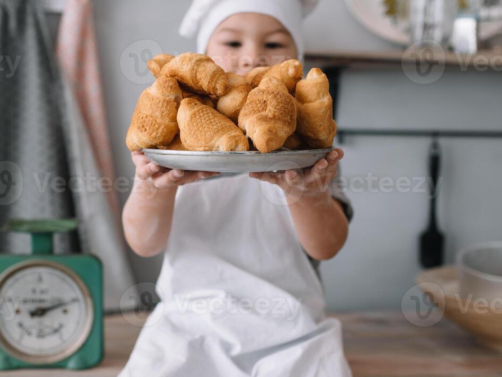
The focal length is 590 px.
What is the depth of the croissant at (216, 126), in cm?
62.9
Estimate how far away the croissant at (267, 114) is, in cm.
61.9
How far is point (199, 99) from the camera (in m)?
0.704
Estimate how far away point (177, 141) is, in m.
0.685
